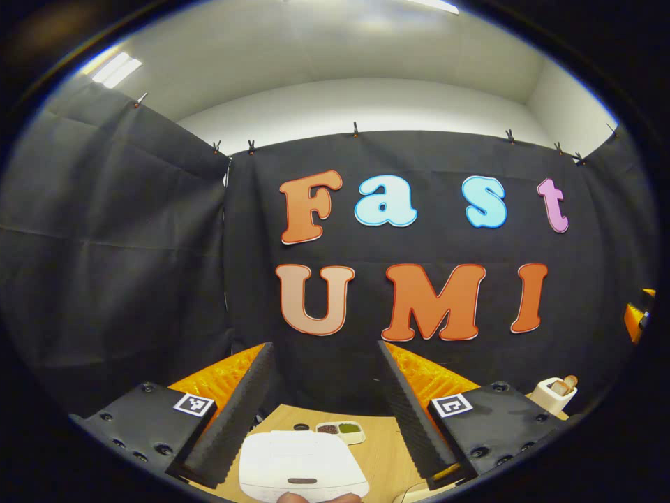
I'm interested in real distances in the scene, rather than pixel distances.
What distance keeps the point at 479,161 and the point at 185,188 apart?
1.259 meters

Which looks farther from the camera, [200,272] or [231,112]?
[231,112]

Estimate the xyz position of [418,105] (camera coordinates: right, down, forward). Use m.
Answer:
(0.552, -1.061, 1.073)

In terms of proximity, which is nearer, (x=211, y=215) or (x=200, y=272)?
(x=200, y=272)

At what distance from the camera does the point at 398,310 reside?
0.708 m

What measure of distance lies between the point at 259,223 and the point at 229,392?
0.975 metres

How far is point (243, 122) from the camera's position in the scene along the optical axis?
1360 mm

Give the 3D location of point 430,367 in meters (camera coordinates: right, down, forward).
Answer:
(0.058, 0.078, 0.108)

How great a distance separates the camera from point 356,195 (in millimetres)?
848

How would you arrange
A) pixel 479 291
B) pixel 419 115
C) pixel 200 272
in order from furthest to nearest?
pixel 419 115
pixel 200 272
pixel 479 291

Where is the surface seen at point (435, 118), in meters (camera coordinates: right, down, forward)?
(0.630, -0.921, 1.034)

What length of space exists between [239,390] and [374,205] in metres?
0.806

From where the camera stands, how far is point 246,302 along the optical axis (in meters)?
0.944

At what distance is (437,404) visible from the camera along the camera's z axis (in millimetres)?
67

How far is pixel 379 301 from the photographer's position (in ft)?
2.427

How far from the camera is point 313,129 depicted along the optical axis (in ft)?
3.821

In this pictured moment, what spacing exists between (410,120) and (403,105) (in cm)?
15.9

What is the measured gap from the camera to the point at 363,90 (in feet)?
4.073

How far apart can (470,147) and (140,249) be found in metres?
1.343

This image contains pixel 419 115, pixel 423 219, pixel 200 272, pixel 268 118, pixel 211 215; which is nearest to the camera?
pixel 423 219

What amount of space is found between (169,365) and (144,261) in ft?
1.506

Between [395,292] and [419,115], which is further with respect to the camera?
[419,115]

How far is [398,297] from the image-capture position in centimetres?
71.4
